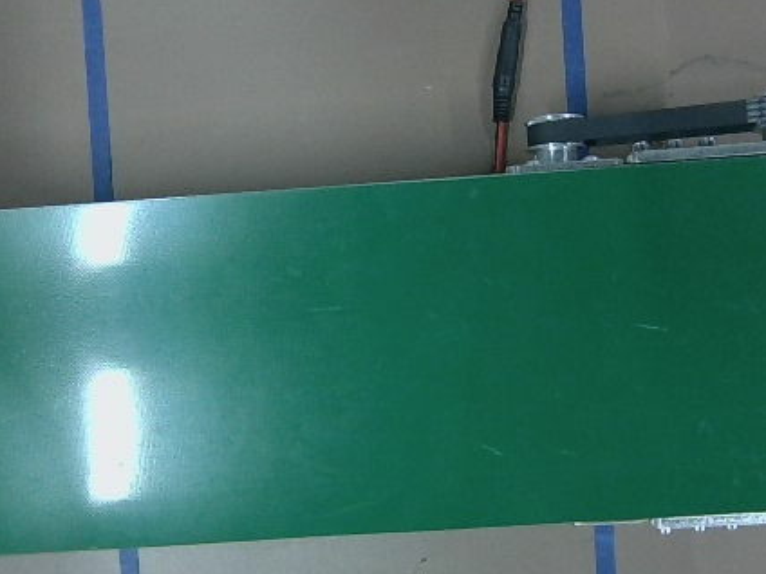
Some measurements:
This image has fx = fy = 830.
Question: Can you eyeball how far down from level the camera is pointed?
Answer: 84°

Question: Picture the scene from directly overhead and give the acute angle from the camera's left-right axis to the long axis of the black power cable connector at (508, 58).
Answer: 83°

